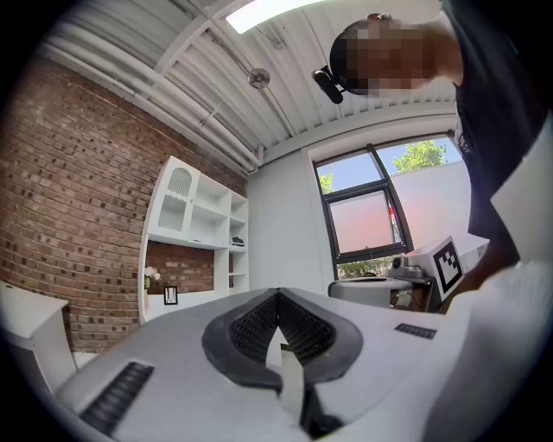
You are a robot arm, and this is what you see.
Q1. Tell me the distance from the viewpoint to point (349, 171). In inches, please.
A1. That's 64.0 in.

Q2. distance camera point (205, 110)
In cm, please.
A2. About 108.8 cm.

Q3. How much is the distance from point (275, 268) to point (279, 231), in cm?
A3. Straight line: 47.8 cm.

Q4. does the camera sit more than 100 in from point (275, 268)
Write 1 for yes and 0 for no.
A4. 0

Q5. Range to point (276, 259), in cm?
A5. About 160.7 cm.

